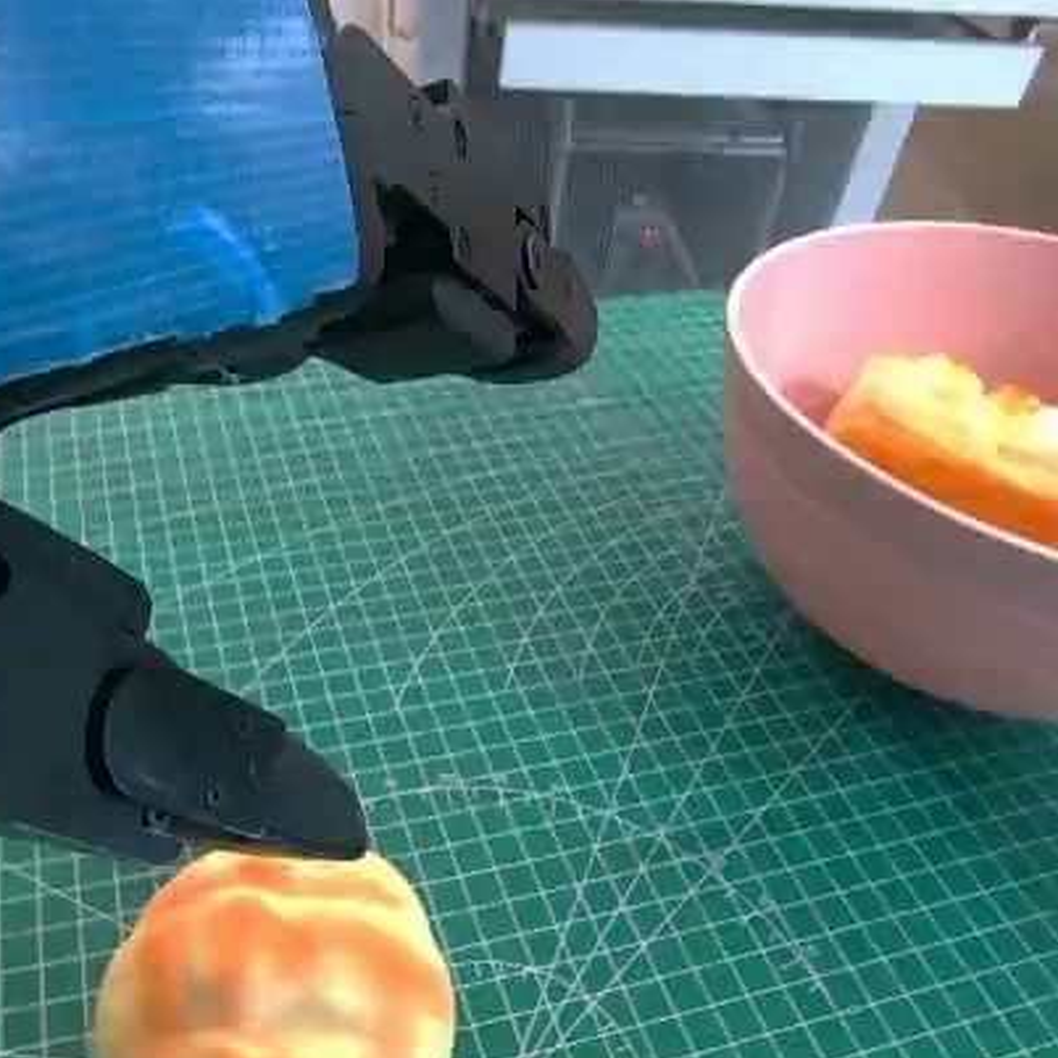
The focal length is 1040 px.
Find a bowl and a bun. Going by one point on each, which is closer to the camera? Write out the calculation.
Bowl: at (967, 611), depth ≈ 24.8 cm
Bun: at (275, 1022), depth ≈ 18.3 cm
Compare the depths: 18.3 < 24.8
Closer to the camera: bun
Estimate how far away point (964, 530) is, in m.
0.232
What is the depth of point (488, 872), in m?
0.269
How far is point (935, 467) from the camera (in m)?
0.304
